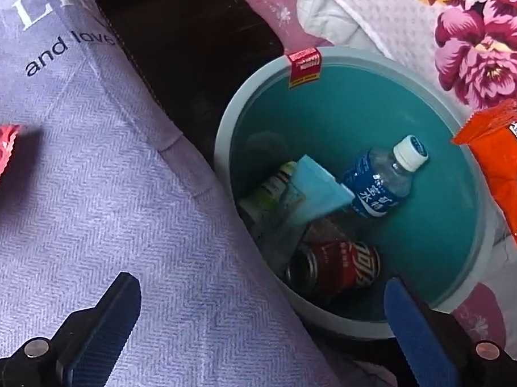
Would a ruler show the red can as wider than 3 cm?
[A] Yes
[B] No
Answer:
A
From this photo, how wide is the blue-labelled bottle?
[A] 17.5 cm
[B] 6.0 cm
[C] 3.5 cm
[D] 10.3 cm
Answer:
B
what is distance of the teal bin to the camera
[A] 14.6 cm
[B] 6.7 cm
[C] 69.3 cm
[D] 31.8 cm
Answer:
D
